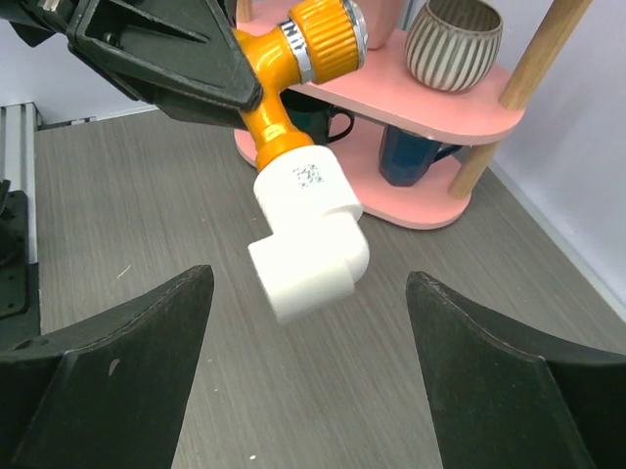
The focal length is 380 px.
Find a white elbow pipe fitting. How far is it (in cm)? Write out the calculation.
Location: (309, 264)
Edge pixels: (275, 159), (334, 299)
Size in the image = √((334 - 275)² + (299 - 159)²) = 152 px
Physical size ≈ 6.0 cm
Depth = focal length × physical size / size in the image = 380 × 6.0 / 152 = 15.0 cm
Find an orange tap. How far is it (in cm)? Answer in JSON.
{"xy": [318, 46], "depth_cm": 16.9}
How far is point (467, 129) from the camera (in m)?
0.413
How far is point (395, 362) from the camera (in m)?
0.456
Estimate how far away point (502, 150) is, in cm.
67.5
